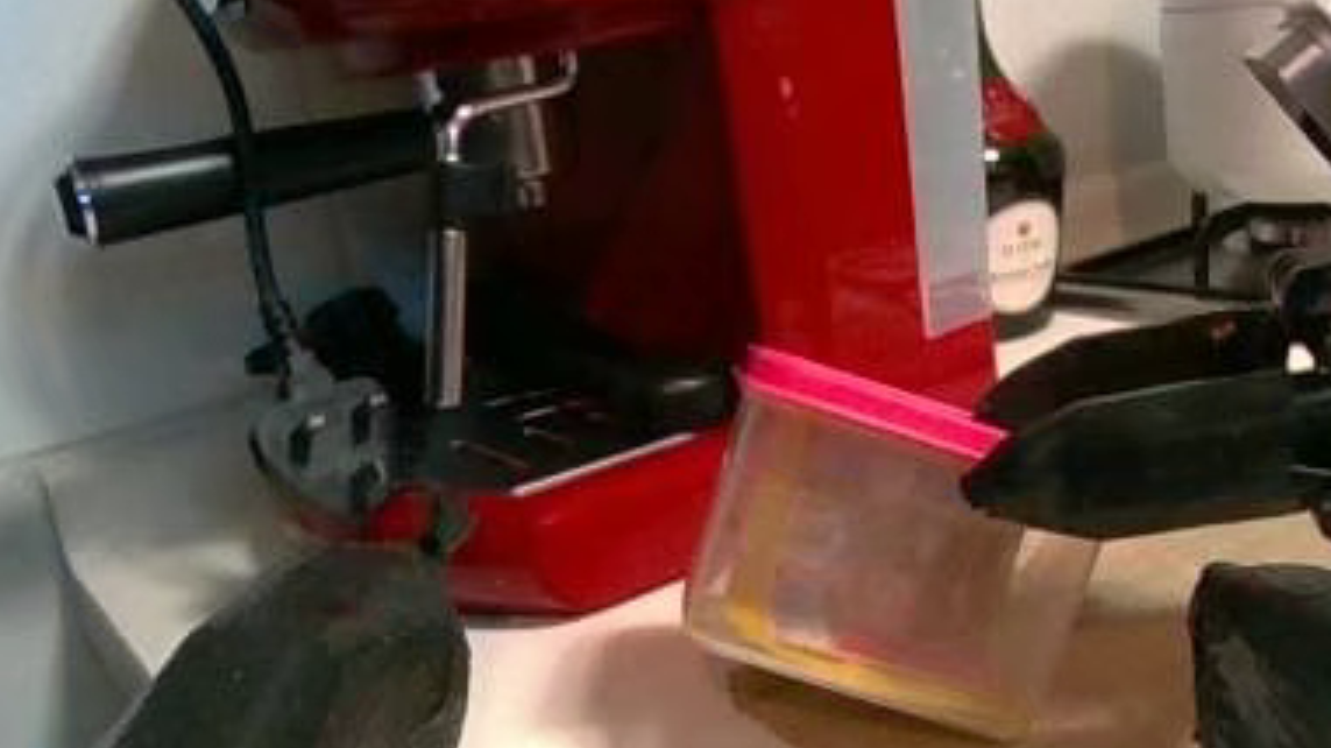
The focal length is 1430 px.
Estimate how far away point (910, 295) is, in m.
0.525
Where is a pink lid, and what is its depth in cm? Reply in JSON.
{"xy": [787, 379], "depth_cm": 32.3}
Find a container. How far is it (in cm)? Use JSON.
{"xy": [850, 574], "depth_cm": 33.7}
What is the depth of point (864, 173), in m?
0.501
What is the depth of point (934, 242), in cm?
52.9
